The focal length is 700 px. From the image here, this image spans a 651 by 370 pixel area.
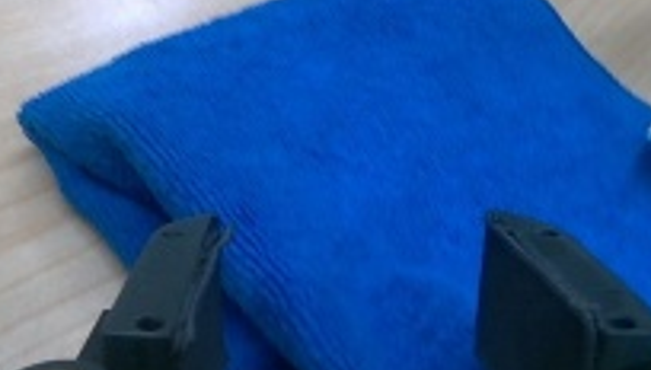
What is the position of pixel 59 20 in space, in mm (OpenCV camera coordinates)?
(-76, -47, 196)

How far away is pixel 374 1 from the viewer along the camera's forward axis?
0.199 m

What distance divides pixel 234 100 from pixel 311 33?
0.037 metres

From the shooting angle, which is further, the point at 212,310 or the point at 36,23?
the point at 36,23

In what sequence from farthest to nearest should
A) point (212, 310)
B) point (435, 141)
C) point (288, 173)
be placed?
1. point (435, 141)
2. point (288, 173)
3. point (212, 310)

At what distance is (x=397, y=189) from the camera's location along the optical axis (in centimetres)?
16.3

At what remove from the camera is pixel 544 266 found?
0.285ft

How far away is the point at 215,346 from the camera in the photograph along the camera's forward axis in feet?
0.285

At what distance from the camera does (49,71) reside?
0.182 m

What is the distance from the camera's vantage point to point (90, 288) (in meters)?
0.144

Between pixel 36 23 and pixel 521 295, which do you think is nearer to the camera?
pixel 521 295

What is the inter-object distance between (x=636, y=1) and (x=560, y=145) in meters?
0.122

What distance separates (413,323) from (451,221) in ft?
0.140

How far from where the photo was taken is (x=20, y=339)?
5.25 inches

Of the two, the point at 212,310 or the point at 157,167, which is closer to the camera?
the point at 212,310

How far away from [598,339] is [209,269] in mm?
45

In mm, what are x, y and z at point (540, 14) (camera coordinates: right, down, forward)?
(65, -52, 219)

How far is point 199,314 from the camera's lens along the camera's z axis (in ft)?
0.257

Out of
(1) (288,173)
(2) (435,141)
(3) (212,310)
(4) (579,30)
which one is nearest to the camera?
(3) (212,310)

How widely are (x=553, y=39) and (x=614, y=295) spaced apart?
150 millimetres

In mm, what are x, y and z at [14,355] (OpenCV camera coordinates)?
(-61, 34, 131)

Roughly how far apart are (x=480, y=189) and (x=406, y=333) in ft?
0.198

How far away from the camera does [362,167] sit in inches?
6.43
